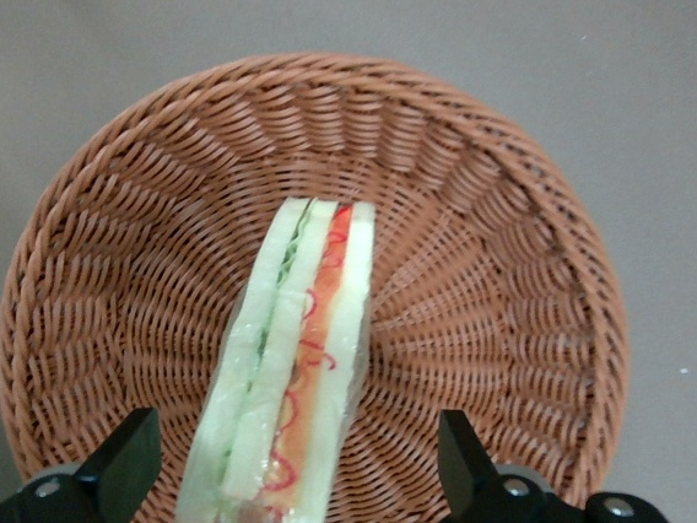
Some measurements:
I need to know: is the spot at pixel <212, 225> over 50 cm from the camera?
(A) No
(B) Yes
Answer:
A
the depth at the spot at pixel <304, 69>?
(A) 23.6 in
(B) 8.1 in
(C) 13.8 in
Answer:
B
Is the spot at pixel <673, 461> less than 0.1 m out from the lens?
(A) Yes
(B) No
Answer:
B
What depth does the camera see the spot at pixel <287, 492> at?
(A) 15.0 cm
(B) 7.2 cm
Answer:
A
